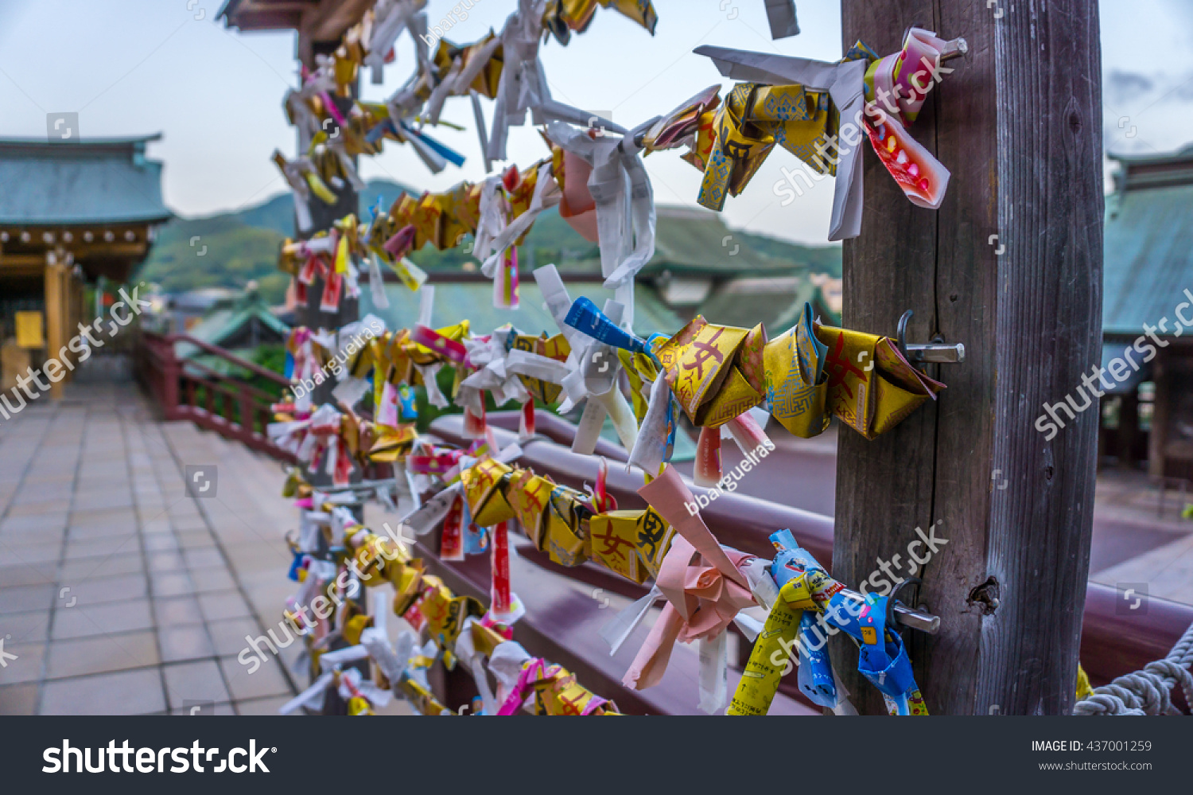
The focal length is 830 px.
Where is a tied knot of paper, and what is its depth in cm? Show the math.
Pixel: (689, 582)
Opposite edges: (658, 682), (674, 469)
Size in the image = √((674 - 658)² + (682 - 469)²) = 214 px
Physical size ≈ 11.8 cm
Distance from the camera = focal length · physical size / size in the image = 830 · 11.8 / 214 = 45.8 cm
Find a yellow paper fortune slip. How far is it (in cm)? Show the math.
Pixel: (772, 649)
Opposite edges: (744, 714), (806, 573)
Size in the image = √((806 - 744)² + (714 - 573)²) = 154 px
Physical size ≈ 8.1 cm
Distance from the camera = focal length · physical size / size in the image = 830 · 8.1 / 154 = 43.7 cm
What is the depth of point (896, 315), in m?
0.421
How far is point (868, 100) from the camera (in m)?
0.405
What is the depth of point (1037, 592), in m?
0.423
